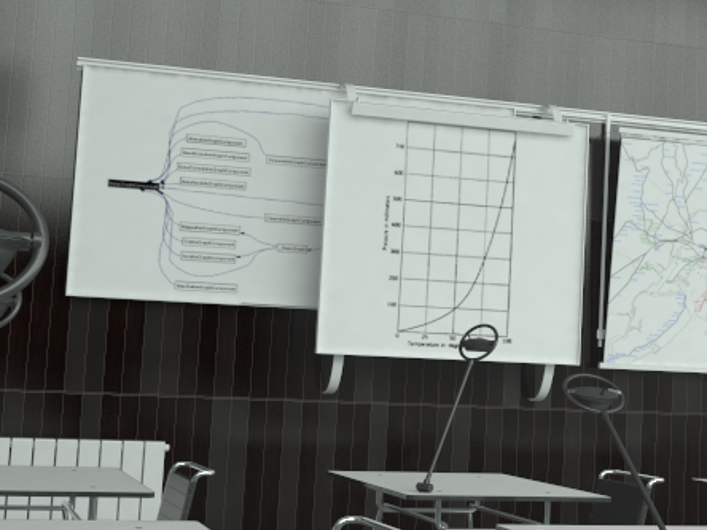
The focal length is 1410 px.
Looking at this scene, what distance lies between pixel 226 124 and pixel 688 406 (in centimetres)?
251

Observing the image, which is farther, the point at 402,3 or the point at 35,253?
the point at 402,3

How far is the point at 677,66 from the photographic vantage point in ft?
21.9

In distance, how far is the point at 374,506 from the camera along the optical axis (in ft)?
20.1

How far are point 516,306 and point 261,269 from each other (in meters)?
1.11

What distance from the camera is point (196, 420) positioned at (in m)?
5.94

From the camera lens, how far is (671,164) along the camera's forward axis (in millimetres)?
6449

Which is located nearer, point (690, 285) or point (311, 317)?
point (311, 317)

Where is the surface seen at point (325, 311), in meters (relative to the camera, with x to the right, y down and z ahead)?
(-0.11, 0.19, 5.88)

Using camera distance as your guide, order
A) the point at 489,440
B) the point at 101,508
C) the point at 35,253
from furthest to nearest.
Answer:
the point at 489,440, the point at 101,508, the point at 35,253

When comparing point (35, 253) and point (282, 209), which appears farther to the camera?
point (282, 209)

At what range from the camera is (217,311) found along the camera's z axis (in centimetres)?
599

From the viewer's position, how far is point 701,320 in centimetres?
651

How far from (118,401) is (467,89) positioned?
81.7 inches

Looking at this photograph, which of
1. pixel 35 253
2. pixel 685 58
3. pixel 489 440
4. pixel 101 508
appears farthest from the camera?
pixel 685 58

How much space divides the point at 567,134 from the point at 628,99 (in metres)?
0.55

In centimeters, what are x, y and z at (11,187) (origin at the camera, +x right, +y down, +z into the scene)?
(-30, -7, 124)

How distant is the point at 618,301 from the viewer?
6393 mm

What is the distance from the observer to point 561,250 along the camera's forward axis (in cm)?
619

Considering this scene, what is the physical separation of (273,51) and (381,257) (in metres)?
1.03

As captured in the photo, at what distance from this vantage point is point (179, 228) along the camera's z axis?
19.4 ft

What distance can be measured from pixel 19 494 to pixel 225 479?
2.05 m

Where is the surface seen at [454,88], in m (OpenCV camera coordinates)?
(0.46, -0.80, 6.36)
